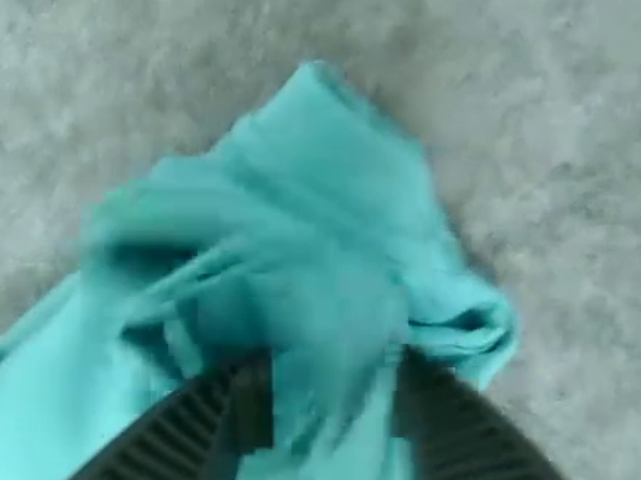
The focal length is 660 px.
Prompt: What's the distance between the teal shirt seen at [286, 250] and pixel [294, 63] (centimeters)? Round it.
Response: ~8 cm

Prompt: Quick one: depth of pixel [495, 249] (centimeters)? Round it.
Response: ~19 cm

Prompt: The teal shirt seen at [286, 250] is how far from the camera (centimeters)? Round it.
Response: ~14 cm

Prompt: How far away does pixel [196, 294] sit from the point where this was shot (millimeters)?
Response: ~138 mm

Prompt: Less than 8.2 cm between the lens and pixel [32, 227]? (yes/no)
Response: No

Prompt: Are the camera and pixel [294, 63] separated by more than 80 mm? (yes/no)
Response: Yes

